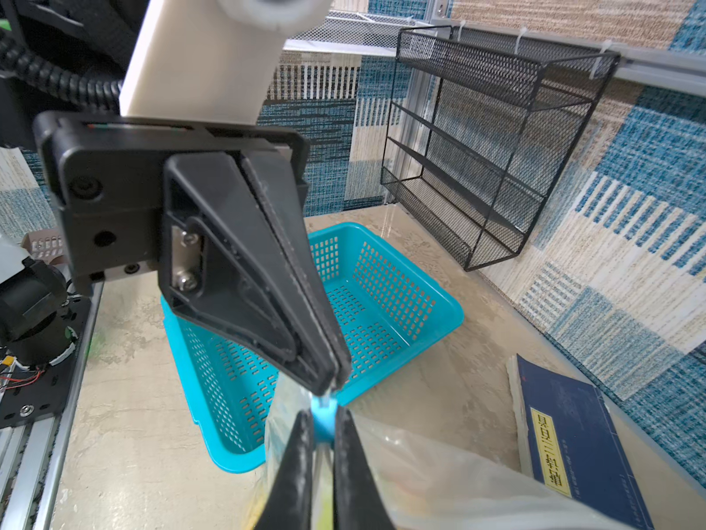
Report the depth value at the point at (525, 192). 56.5cm
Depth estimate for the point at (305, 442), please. 7.8cm
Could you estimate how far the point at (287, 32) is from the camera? 9.2cm
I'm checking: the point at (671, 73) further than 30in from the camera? no
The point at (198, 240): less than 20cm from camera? yes
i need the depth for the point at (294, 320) 8.6cm
